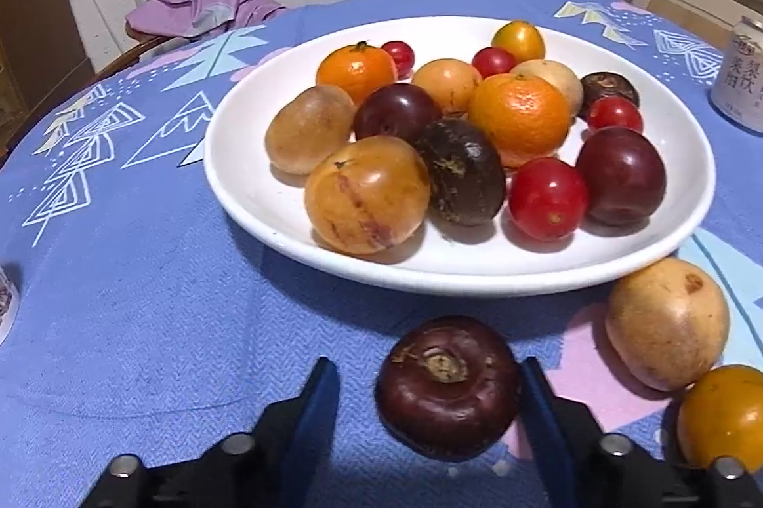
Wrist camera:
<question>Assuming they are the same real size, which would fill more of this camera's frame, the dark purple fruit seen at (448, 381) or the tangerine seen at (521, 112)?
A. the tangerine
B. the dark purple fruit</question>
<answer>B.</answer>
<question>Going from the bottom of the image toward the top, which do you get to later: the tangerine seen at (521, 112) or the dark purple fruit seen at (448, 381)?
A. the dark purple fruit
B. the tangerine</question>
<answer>B.</answer>
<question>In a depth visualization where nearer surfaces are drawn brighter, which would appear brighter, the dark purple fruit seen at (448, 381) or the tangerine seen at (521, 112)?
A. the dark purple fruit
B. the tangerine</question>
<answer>A.</answer>
